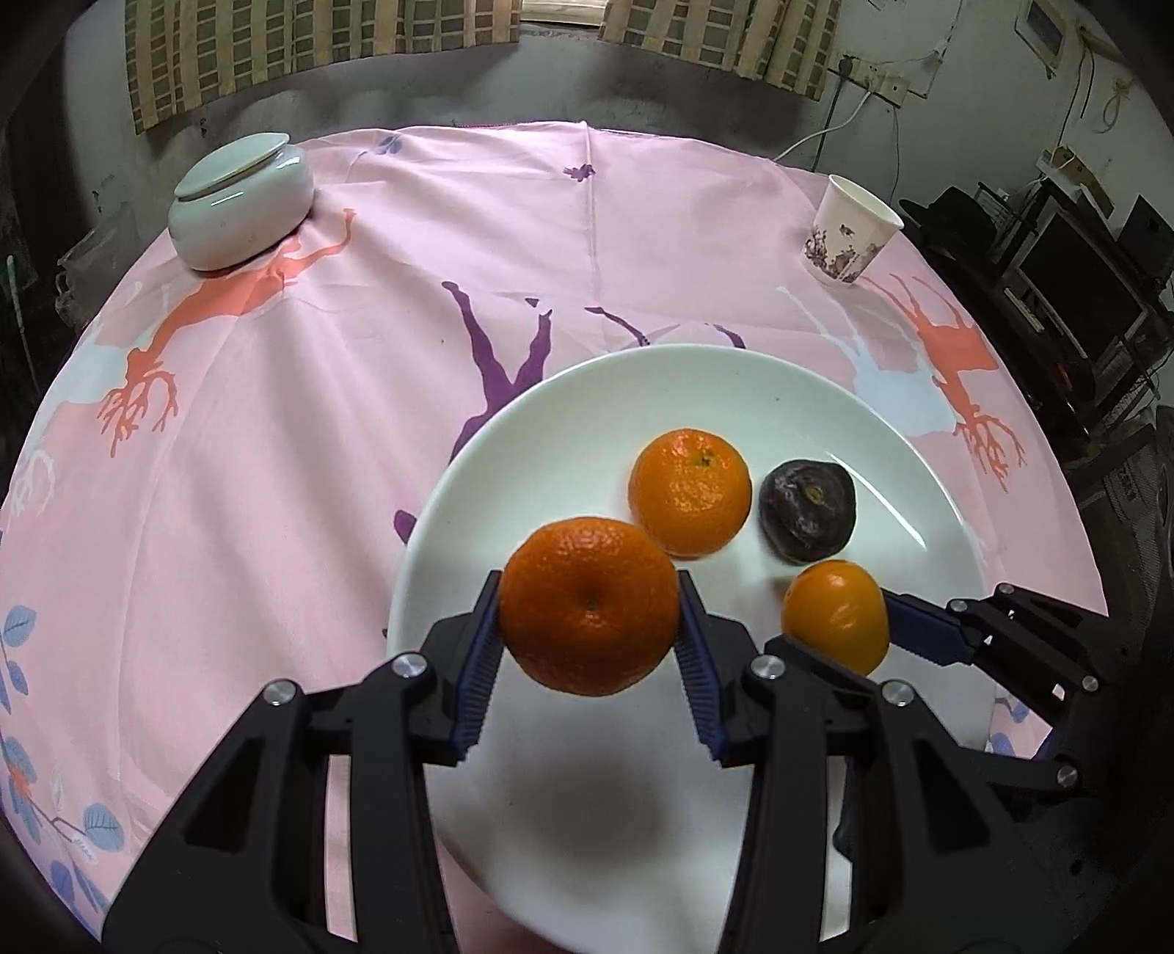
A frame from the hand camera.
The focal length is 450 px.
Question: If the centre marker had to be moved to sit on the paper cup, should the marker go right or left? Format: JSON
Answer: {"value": "right"}

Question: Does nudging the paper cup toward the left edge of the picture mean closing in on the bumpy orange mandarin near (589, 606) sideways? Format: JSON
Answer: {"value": "yes"}

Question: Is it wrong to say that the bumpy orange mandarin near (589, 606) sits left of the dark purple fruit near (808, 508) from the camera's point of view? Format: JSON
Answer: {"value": "no"}

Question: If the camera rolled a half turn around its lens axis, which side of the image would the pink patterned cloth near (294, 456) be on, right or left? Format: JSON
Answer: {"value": "right"}

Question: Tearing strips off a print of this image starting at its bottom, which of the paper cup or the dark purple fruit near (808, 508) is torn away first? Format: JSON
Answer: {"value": "the dark purple fruit"}

